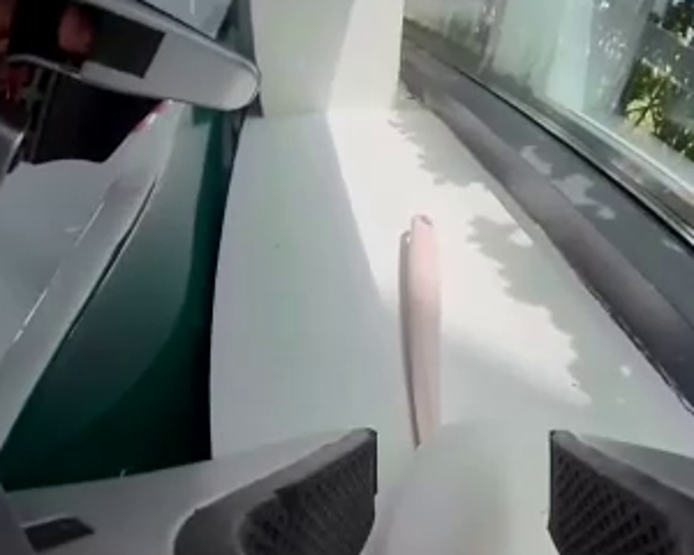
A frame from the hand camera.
**Question:** Which is at less depth: the pink handle at (419, 324) or the white ledge at (315, 267)?
a. the pink handle b. the white ledge
**Answer:** a. the pink handle

**Question:** Which one is closer to the lens, pixel (264, 250) or pixel (635, 431), in this image?
a. pixel (264, 250) b. pixel (635, 431)
**Answer:** b. pixel (635, 431)

**Question:** Range to pixel (241, 139)?
a. 0.144 m b. 0.465 m c. 0.259 m
**Answer:** b. 0.465 m

**Question:** So how far away from us is pixel (431, 357) in this picture?
a. 0.439 m b. 0.109 m c. 0.879 m d. 0.219 m
**Answer:** d. 0.219 m

